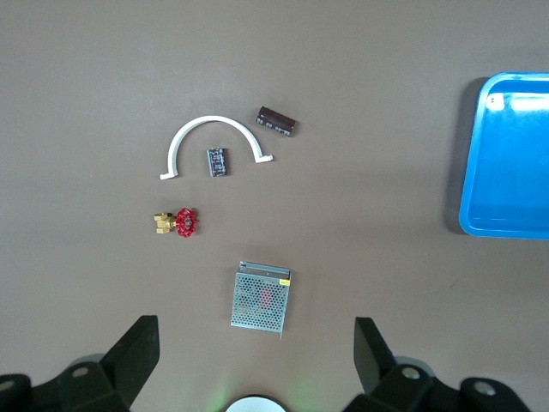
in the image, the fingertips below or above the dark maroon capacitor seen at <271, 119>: below
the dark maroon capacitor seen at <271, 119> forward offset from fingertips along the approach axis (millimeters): 401
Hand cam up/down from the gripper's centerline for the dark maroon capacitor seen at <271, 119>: up
